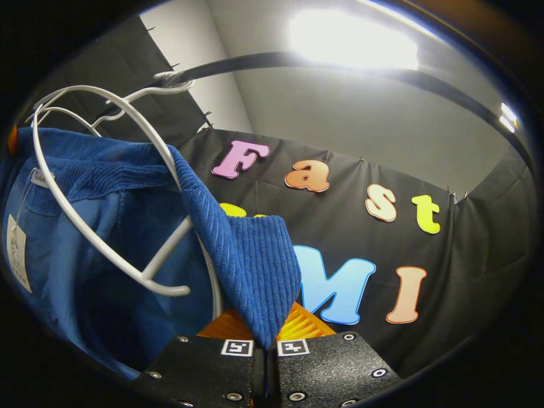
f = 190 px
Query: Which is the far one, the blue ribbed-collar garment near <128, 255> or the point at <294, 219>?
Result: The point at <294, 219>
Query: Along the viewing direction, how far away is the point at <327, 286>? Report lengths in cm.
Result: 58.1 centimeters
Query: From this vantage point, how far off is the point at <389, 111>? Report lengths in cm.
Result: 145.8 centimeters
